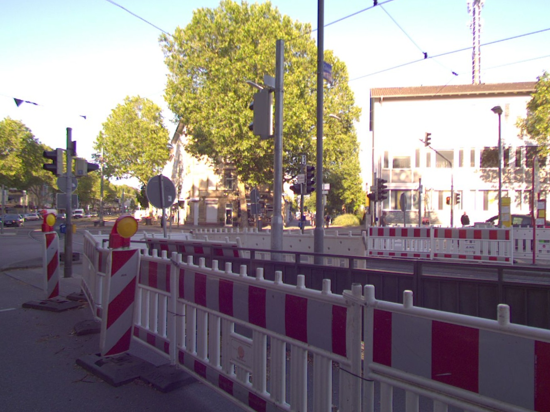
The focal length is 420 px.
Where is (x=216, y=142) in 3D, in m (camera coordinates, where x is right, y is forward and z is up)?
(-5.01, 36.10, 5.29)

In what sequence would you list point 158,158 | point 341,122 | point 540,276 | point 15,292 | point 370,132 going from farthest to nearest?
point 158,158 → point 370,132 → point 341,122 → point 540,276 → point 15,292

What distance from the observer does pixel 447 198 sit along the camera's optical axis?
37.3m

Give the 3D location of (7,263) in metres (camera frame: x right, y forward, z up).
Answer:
(-8.15, 12.95, -1.71)

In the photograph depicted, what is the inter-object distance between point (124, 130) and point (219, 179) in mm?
15944

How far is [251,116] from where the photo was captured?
17.1ft

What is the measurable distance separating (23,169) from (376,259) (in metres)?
77.1

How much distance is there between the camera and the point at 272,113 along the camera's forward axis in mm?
5421

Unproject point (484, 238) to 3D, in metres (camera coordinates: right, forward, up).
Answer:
(5.71, 11.21, -0.86)

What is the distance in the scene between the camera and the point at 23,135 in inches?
2827

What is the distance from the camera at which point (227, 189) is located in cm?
5447

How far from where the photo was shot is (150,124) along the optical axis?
62211 millimetres

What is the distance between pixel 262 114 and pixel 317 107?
85 cm

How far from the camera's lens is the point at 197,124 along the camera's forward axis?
43.5m

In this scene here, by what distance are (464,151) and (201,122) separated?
2336 cm

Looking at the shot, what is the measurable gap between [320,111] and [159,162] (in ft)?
226

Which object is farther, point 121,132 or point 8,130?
point 8,130

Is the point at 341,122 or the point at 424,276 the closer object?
the point at 424,276

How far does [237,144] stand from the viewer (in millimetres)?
35863

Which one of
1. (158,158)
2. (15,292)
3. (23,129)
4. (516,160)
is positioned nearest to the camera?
(15,292)

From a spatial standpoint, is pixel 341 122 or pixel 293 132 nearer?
pixel 293 132

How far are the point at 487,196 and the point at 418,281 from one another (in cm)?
3144

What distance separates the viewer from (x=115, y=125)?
6294 cm
